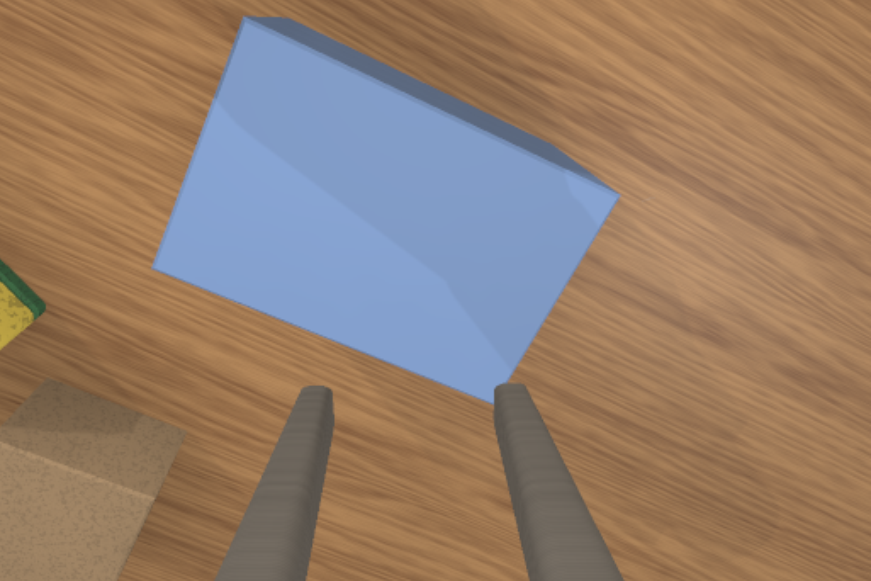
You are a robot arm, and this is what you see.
For the fingers to line up with the box located at 60,503, the hand should shift 10.3 cm to the left.
For the fingers to line up with pixel 36,507, the hand should shift 11.0 cm to the left.
For the fingers to line up with the box located at 377,209, the hand should shift 0.7 cm to the left.
For the fingers to line up with pixel 632,14, the hand should shift 6.1 cm to the right.
